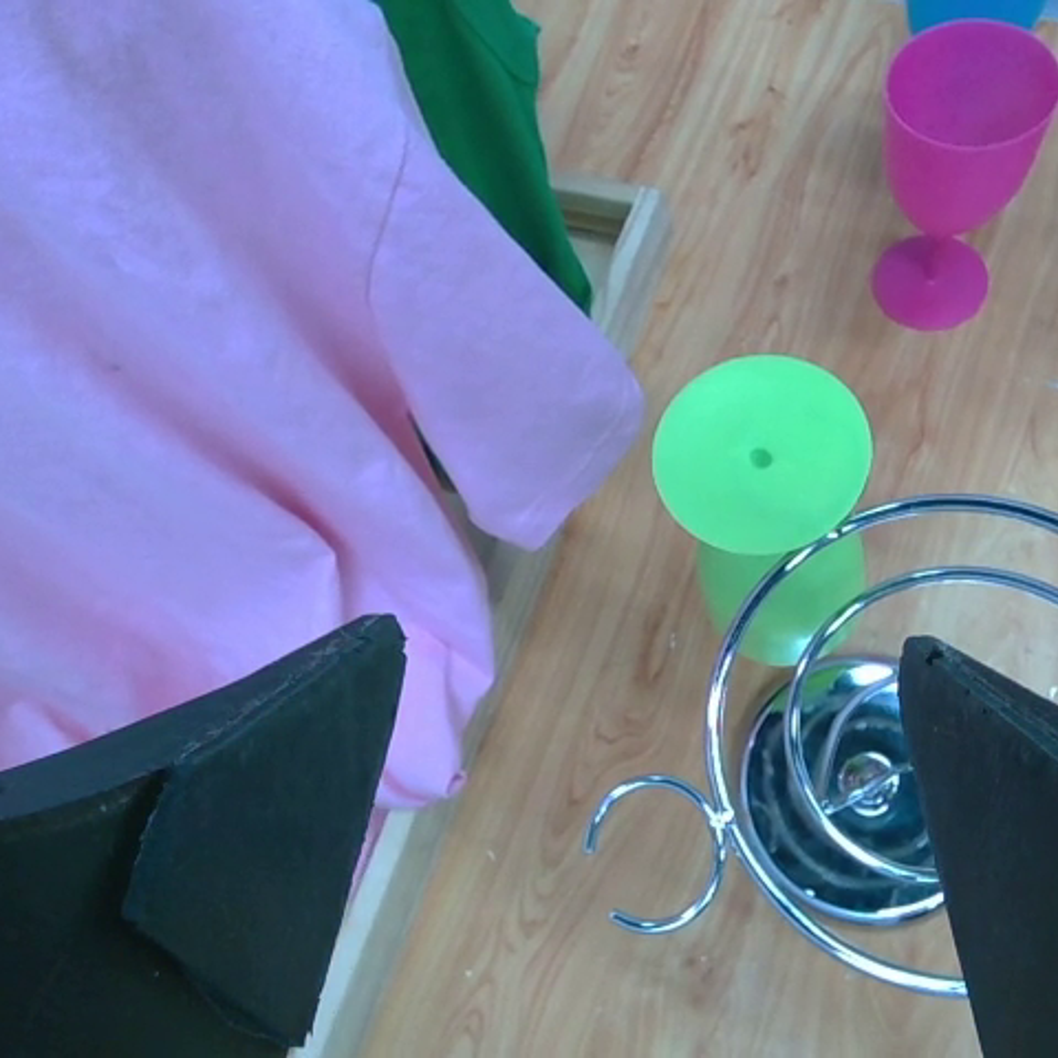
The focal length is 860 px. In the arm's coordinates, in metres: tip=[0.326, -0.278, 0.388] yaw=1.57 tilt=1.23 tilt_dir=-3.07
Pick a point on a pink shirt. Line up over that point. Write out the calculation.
Pink shirt: at (210, 254)
Spot straight below the gripper: (781, 791)
Gap right in the picture ≈ -0.136 m
Gap up in the picture ≈ 0.122 m
Picture right, in the arm's axes = (cos(yaw), sin(yaw)) = (cos(1.57), sin(1.57)) = (0.001, 1.000)
Picture up, in the arm's axes = (-sin(yaw), cos(yaw)) = (-1.000, 0.001)
Move = gap right × picture right + gap up × picture up = -0.136 × (0.001, 1.000) + 0.122 × (-1.000, 0.001) = (-0.122, -0.136) m
Target = tip + move = (0.326, -0.278) + (-0.122, -0.136) = (0.204, -0.414) m
Length of the move = √((-0.122)² + (-0.136)²) = 0.183 m
Lined up before the move (within 0.02 m)? 0.183 ≥ 0.02, so no
